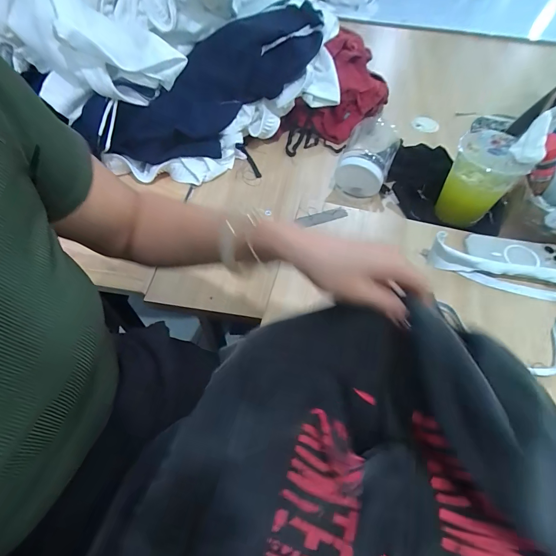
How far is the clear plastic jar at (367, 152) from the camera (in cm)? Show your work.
Opposite edges: (385, 119), (348, 195)
Real size: about 16.7 cm
Size in pixels = sqrt((385 - 348)^2 + (195 - 119)^2) = 85 px
Focal length: about 330 px
Depth = focal length * real size / size in pixels = 330 * 16.7 / 85 = 64.8 cm
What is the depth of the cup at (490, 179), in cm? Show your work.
Opposite edges: (435, 215), (516, 138)
Real size: about 20.0 cm
Size in pixels = sqrt((516 - 435)^2 + (215 - 138)^2) = 112 px
Depth = focal length * real size / size in pixels = 330 * 20.0 / 112 = 58.9 cm
